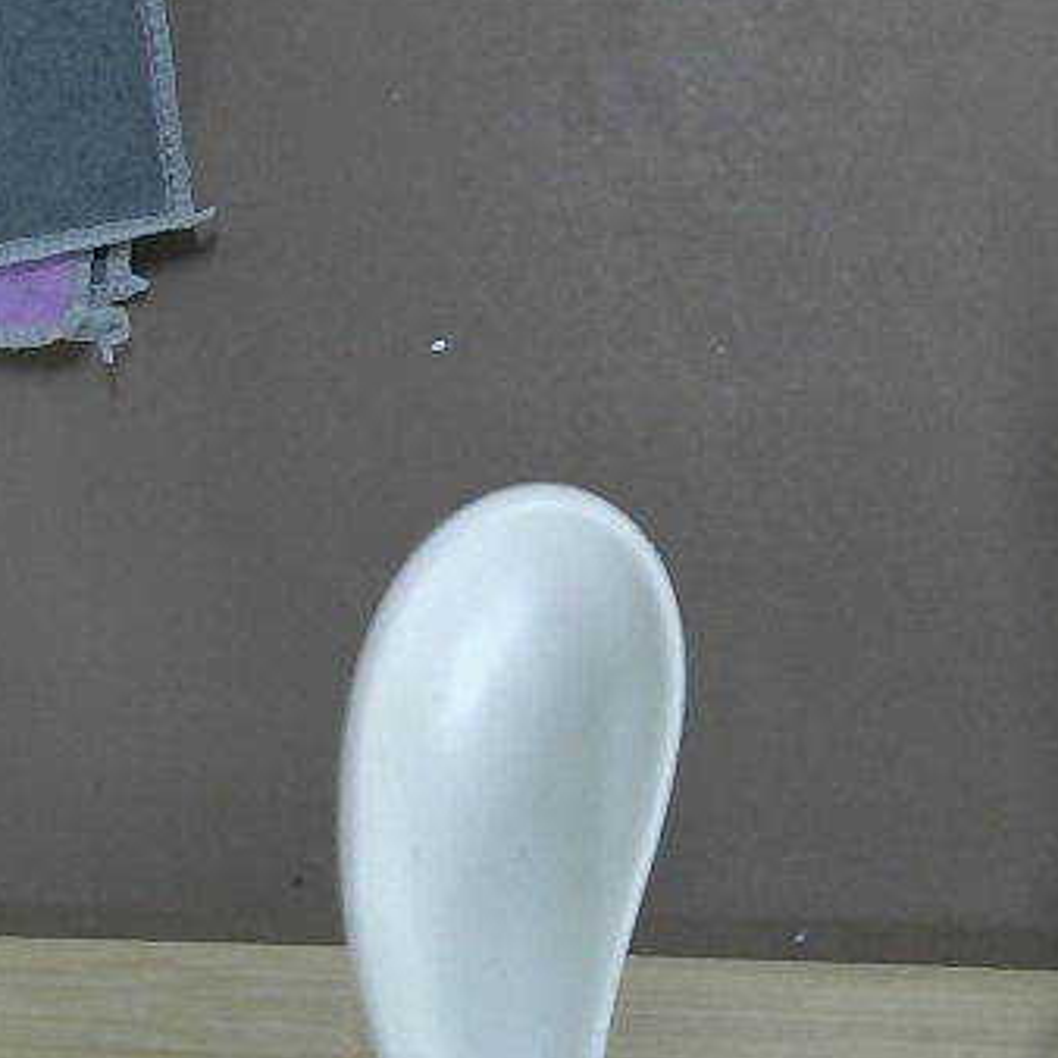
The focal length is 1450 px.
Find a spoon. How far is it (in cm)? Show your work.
Position in the image: (511, 746)
Opposite edges: (343, 883), (631, 928)
Size in the image = √((631 − 343)² + (928 − 883)²) = 291 px
Physical size ≈ 3.0 cm
Depth = focal length × physical size ÷ size in the image = 1450 × 3.0 ÷ 291 = 14.9 cm
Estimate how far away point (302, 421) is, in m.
0.328
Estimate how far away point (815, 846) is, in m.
0.302
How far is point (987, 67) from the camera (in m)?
0.317
